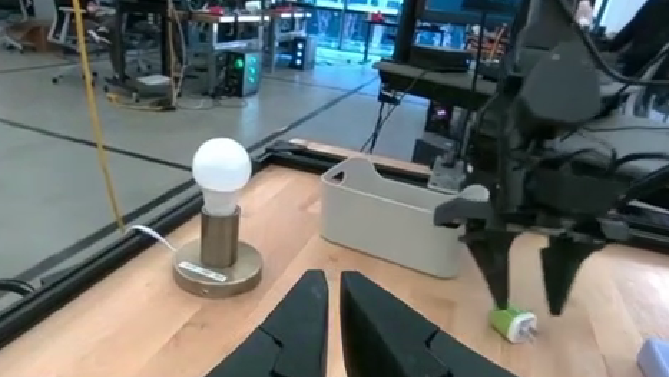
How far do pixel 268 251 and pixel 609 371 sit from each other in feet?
1.211

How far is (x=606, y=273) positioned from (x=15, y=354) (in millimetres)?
682

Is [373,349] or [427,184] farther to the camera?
[427,184]

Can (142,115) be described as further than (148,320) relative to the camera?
Yes

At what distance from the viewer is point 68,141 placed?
308.6 centimetres

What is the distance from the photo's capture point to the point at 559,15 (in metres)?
0.528

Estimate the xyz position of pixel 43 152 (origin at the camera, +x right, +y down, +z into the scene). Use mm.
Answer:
(-1888, -235, 2835)

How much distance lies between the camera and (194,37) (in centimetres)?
467.9

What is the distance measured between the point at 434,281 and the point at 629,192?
1.242ft

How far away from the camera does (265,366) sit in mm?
62

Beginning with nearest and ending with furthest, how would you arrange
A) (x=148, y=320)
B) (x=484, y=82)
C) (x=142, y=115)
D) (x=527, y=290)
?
(x=148, y=320) < (x=527, y=290) < (x=484, y=82) < (x=142, y=115)

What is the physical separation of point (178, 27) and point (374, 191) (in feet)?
13.687

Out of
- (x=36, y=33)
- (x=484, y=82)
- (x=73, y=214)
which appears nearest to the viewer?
(x=484, y=82)

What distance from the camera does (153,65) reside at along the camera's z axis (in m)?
4.797

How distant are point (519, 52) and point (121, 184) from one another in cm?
252.4

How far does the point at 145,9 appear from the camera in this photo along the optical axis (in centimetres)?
401.5

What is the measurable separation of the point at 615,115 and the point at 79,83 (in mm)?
4821

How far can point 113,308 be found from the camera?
42.2 centimetres

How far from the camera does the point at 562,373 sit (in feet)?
1.449

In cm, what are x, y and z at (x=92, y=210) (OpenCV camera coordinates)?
(-123.7, 10.8, 225.0)

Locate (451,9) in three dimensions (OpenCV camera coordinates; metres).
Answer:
(0.271, -0.418, 1.129)

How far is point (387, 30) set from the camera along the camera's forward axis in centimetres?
529.8

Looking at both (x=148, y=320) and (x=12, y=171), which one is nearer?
(x=148, y=320)
